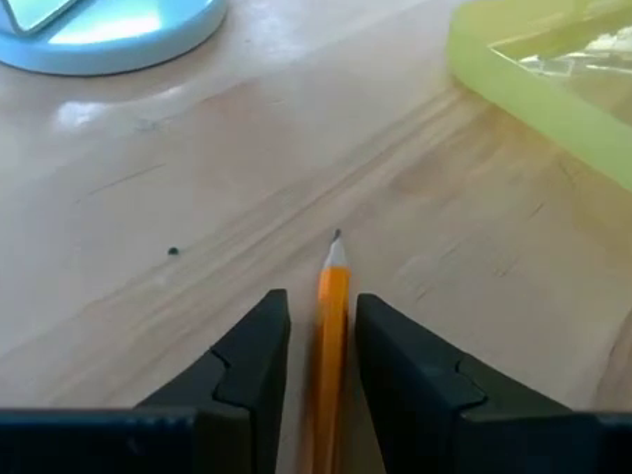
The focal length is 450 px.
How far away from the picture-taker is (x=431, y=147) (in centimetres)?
15.7

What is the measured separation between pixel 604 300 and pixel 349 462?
0.083 m

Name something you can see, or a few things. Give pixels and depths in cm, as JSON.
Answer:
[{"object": "orange pencil", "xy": [332, 272], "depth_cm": 11.8}]

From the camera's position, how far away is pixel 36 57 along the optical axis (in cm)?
15.6

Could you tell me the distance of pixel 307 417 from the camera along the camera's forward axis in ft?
0.332

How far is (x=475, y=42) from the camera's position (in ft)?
0.567

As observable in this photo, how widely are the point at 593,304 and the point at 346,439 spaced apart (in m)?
0.078

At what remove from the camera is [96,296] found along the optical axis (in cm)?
11.2

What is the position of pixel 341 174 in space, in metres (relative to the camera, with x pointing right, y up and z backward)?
(0.008, 0.020, -0.145)

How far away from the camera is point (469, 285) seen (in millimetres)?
126

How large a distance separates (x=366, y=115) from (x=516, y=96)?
0.180 feet

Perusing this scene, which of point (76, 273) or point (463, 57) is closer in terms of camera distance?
point (76, 273)

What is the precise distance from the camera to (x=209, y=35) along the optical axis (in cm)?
18.3

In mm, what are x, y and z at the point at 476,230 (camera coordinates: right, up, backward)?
(47, 2, -137)

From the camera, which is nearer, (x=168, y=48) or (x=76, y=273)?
(x=76, y=273)

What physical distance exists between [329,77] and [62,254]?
115 mm

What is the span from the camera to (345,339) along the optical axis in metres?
0.110

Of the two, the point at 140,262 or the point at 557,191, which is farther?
the point at 557,191
